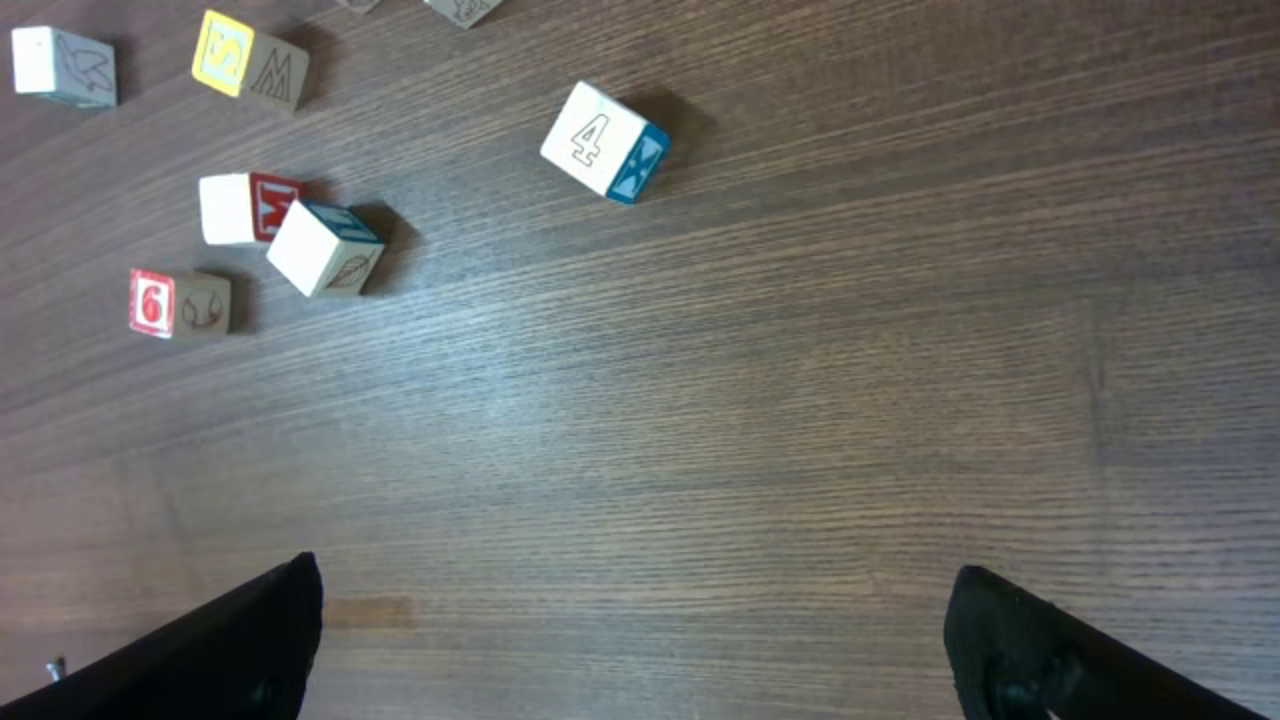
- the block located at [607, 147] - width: 4.0 centimetres
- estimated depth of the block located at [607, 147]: 22.6 centimetres
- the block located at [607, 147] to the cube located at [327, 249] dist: 12.9 centimetres
